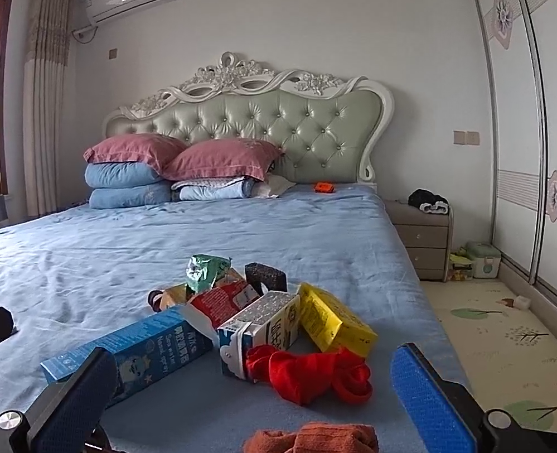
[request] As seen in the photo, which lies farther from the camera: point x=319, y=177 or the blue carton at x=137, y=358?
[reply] point x=319, y=177
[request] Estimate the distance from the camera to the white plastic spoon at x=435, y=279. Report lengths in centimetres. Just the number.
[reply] White plastic spoon not visible.
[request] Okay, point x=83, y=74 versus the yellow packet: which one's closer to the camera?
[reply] yellow packet
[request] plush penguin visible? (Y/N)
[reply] N.
